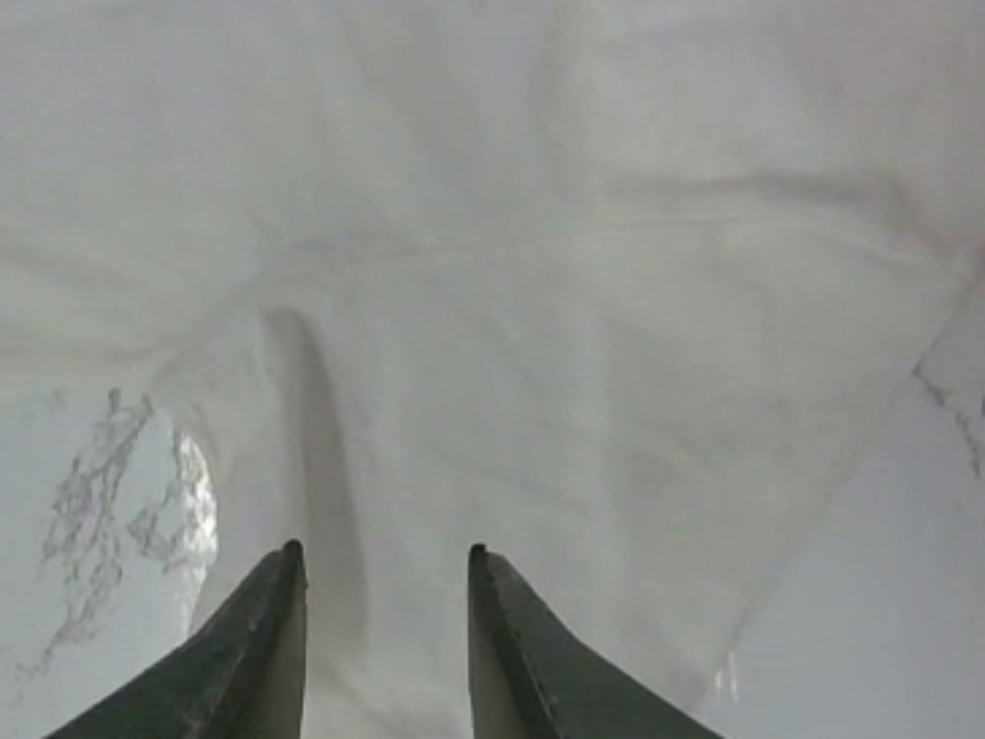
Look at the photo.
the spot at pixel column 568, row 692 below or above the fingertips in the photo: below
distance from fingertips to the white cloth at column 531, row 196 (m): 0.143
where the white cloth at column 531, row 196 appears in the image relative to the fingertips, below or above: above
